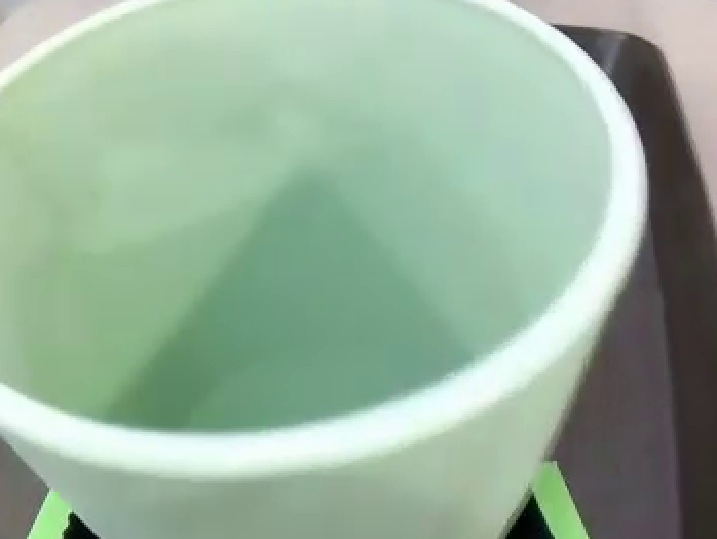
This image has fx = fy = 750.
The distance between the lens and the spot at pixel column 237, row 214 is 0.127 m.
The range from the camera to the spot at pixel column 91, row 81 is 0.102 m.
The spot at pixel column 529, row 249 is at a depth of 0.106 m.
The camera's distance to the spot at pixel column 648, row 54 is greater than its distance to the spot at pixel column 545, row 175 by 0.264 m.
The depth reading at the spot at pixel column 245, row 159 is 0.121 m.
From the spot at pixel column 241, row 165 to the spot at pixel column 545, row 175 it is 0.051 m.
